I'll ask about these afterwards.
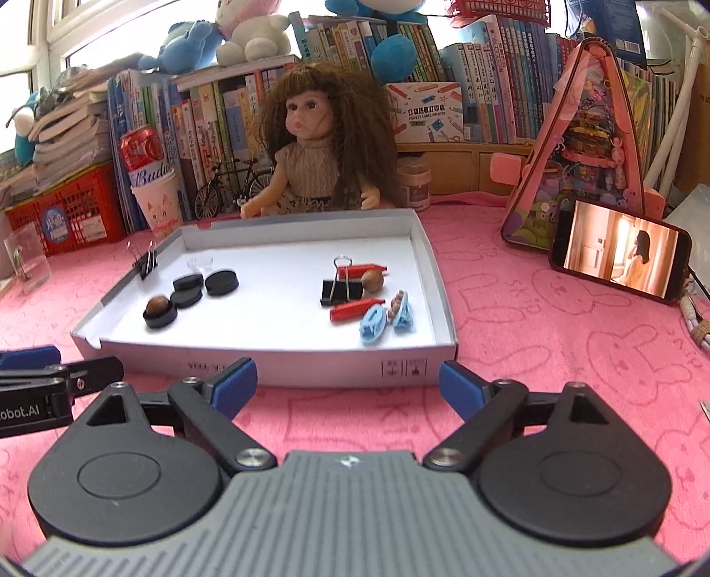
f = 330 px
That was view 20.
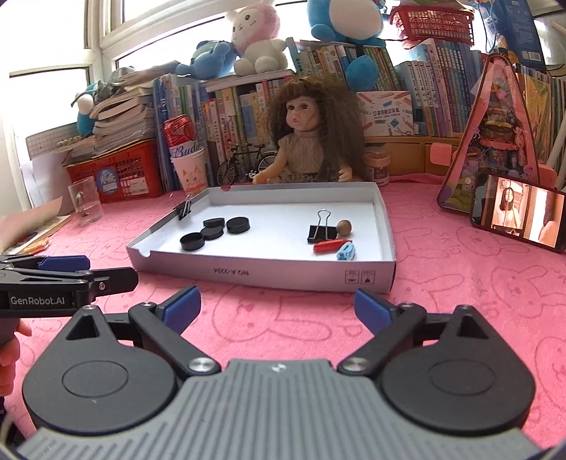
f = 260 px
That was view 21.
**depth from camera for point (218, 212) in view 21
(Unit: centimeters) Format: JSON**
{"estimate_cm": 45.6}

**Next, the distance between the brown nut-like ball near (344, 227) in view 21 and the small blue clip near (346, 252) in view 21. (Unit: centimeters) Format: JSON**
{"estimate_cm": 5.8}

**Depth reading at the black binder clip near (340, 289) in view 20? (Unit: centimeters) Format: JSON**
{"estimate_cm": 28.4}

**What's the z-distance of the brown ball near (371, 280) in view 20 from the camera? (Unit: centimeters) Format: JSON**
{"estimate_cm": 28.9}

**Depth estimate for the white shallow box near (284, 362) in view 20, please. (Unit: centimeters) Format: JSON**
{"estimate_cm": 19.3}

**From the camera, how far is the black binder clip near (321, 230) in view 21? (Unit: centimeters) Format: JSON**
{"estimate_cm": 32.8}

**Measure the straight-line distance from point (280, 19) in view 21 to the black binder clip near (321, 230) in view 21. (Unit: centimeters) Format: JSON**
{"estimate_cm": 57.9}

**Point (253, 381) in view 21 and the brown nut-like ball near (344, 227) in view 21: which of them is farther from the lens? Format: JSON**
{"estimate": "brown nut-like ball near (344, 227) in view 21"}

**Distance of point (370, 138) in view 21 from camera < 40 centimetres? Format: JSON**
{"estimate": false}

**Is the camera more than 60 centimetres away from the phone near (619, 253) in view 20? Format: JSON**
{"estimate": false}

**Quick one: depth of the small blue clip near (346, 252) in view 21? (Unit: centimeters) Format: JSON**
{"estimate_cm": 27.4}

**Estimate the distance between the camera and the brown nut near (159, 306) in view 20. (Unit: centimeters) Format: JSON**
{"estimate_cm": 27.2}

